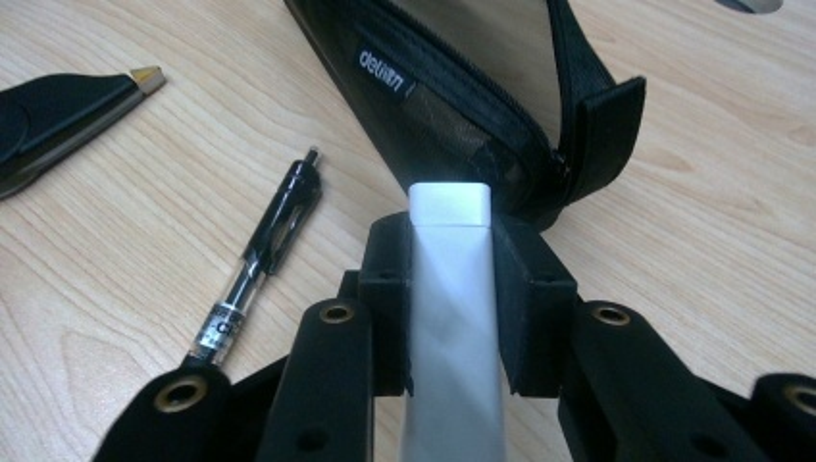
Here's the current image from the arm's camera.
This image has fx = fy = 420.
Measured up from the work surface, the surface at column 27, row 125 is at 1.6 centimeters.
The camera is 15.2 centimeters above the work surface.
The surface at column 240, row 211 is 0.0 centimeters above the work surface.
